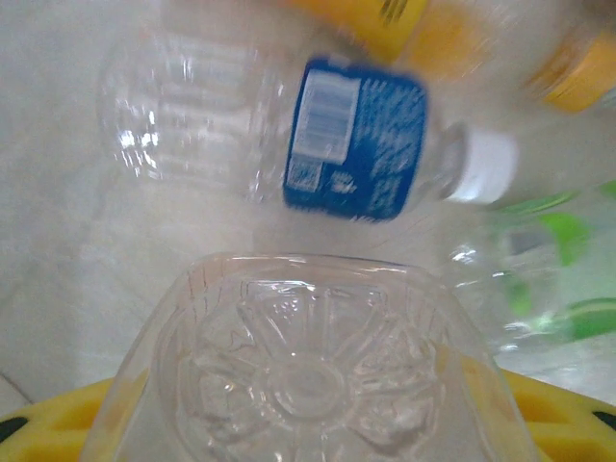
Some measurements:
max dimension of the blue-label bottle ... 201 mm.
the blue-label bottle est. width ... 57 mm.
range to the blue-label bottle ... 131 mm.
